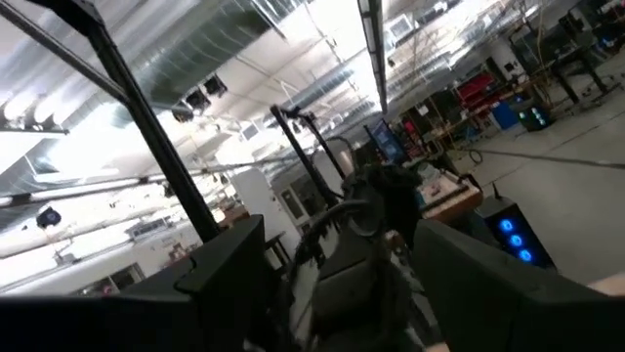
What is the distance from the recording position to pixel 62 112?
2.297 meters

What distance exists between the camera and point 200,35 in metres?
2.392

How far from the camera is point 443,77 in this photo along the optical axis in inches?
204.19

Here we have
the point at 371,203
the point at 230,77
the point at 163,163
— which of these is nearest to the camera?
the point at 371,203

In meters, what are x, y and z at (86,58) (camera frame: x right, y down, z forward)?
(-1.427, -0.732, 2.007)

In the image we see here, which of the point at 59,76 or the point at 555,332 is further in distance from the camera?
the point at 59,76

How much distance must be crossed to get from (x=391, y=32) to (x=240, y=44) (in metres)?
2.945

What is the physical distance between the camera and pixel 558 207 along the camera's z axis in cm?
265.6

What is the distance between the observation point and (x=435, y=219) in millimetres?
1684

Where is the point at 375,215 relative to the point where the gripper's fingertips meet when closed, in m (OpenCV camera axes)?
(0.056, 0.025, 0.216)

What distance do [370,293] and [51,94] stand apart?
2.617 meters

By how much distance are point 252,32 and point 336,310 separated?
2.676 meters

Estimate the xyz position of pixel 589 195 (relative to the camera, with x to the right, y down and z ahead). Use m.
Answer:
(2.254, 0.176, 2.552)

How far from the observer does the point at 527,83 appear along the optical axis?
483.9 centimetres

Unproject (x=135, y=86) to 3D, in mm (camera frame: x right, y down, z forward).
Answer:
(-366, -181, 660)

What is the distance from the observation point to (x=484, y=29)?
490.5cm

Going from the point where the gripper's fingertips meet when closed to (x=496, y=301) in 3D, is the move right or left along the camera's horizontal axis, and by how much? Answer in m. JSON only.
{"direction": "right", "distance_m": 0.028}

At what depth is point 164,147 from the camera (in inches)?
25.07

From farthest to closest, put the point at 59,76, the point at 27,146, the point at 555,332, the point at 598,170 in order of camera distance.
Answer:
the point at 598,170, the point at 27,146, the point at 59,76, the point at 555,332

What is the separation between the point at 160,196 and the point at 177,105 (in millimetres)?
2274

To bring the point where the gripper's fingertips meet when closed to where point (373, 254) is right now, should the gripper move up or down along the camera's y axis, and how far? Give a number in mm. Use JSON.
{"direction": "down", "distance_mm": 49}

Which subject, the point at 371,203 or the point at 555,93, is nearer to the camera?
the point at 371,203

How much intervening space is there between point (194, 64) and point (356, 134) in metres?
3.282

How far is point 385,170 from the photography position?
1.366 feet

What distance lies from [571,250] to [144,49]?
322.3 cm

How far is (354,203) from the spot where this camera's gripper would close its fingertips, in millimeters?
257

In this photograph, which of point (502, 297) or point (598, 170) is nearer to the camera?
point (502, 297)
